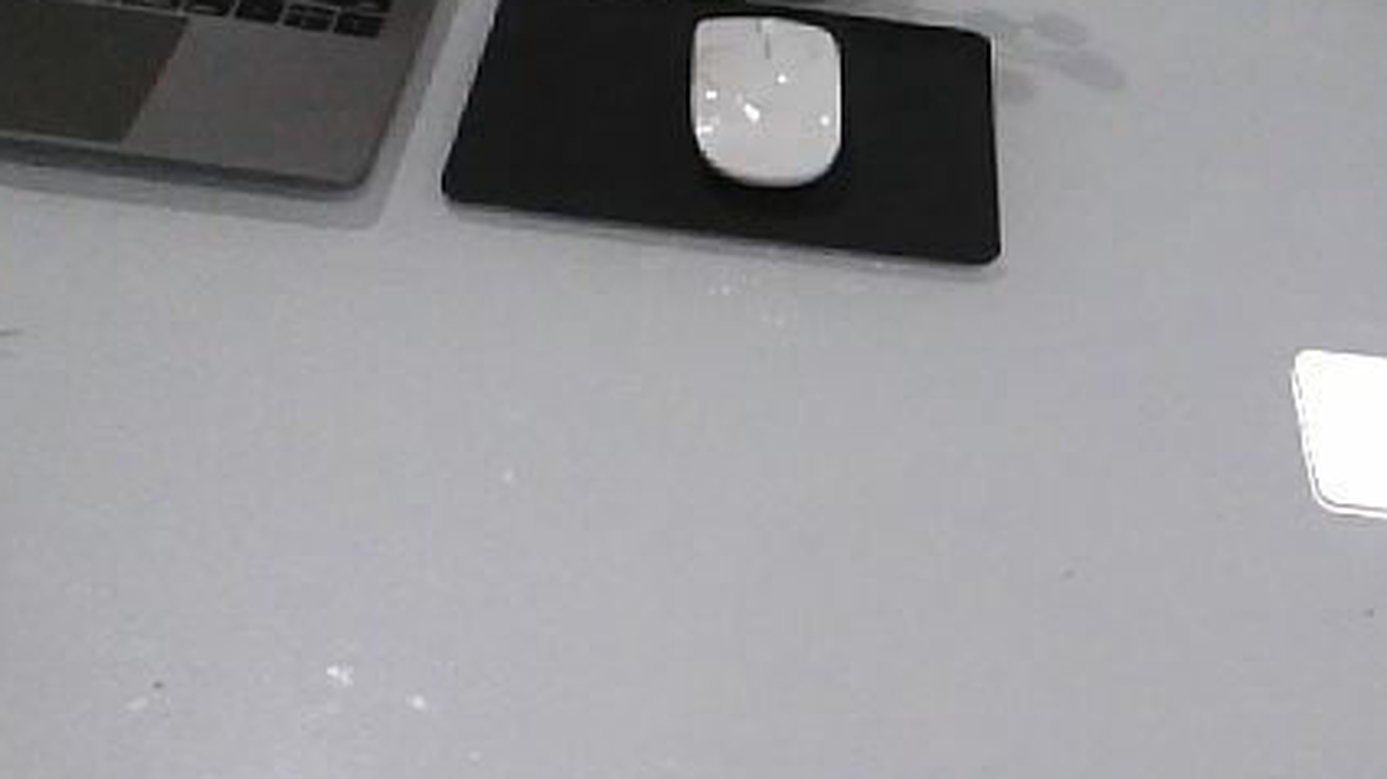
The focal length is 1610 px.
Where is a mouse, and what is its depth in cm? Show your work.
Pixel: (767, 73)
Edge pixels: (691, 101), (839, 101)
Span in pixels = 839 - 691 = 148 px
Real span ≈ 5.6 cm
Depth = focal length × real span / span in pixels = 1610 × 5.6 / 148 = 60.9 cm
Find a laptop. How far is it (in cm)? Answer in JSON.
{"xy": [165, 21], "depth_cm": 62.2}
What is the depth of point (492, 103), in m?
0.63
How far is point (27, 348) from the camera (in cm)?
51.6
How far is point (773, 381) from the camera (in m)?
0.55
